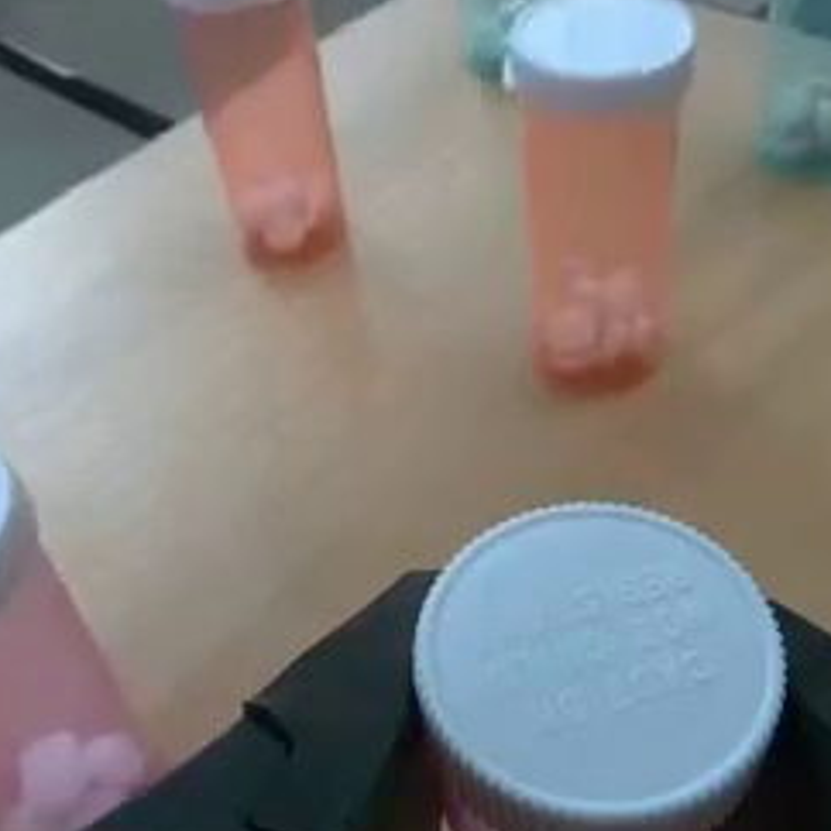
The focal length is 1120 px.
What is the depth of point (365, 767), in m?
0.067
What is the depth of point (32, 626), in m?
0.112
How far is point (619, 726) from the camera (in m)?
0.077
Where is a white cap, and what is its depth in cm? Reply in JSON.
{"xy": [602, 664], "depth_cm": 8.0}
